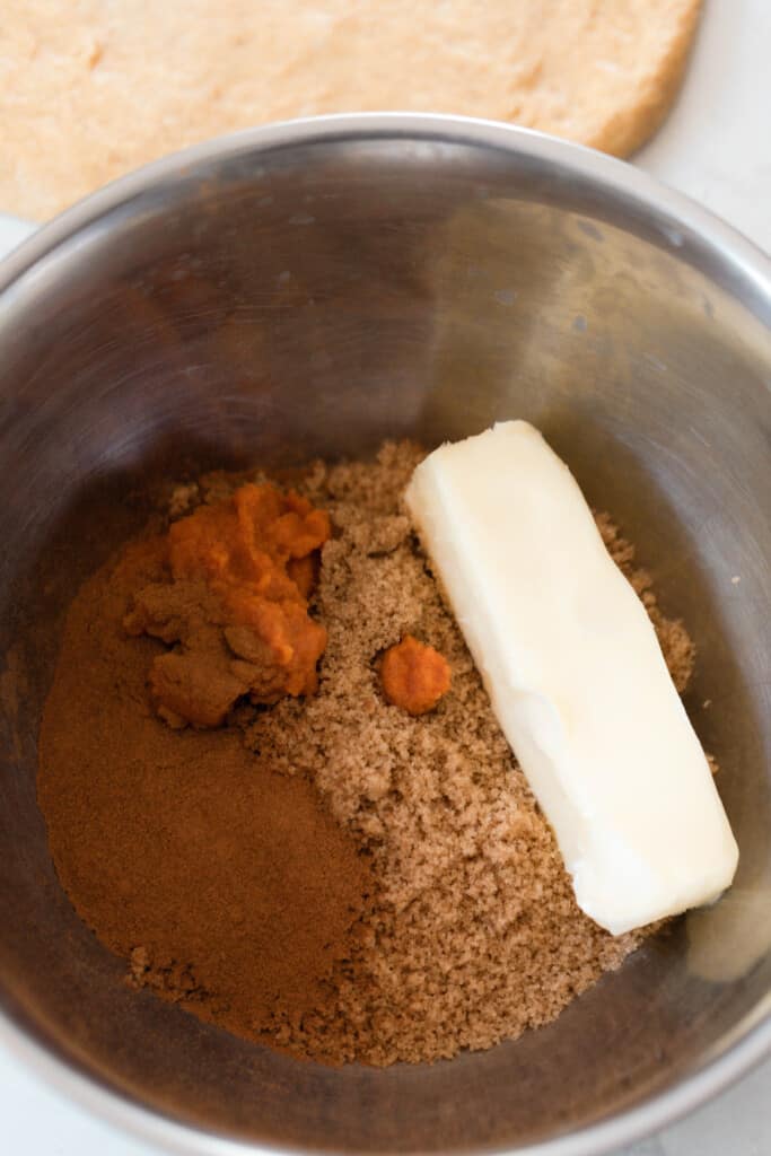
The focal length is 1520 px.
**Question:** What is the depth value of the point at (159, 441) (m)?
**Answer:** 0.363 m

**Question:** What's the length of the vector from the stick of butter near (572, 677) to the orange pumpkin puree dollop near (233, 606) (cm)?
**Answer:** 7.8 cm

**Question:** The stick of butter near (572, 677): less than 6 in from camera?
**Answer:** no

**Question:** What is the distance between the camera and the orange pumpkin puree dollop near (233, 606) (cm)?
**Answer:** 34.3 cm

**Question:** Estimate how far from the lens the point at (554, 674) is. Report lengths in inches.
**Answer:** 13.2 in

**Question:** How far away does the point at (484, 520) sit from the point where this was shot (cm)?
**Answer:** 34.7 cm

